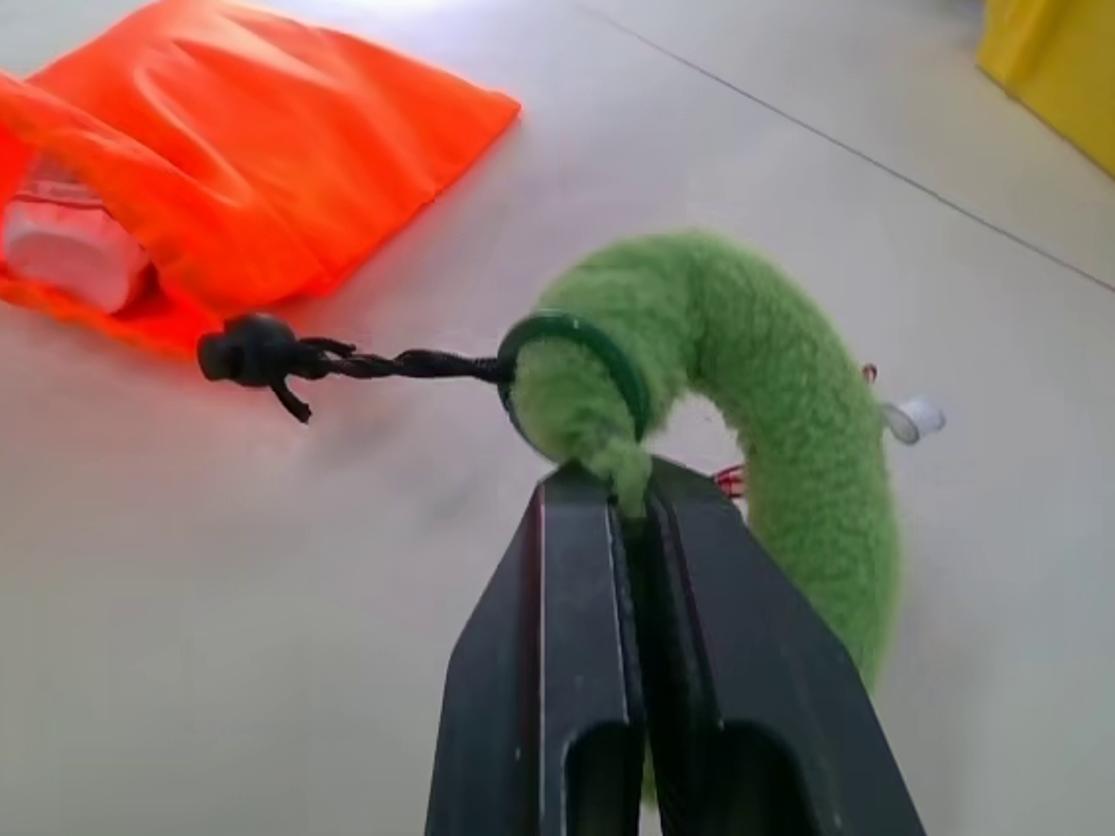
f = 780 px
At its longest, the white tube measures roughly 4 centimetres.
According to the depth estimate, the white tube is 21 centimetres from the camera.
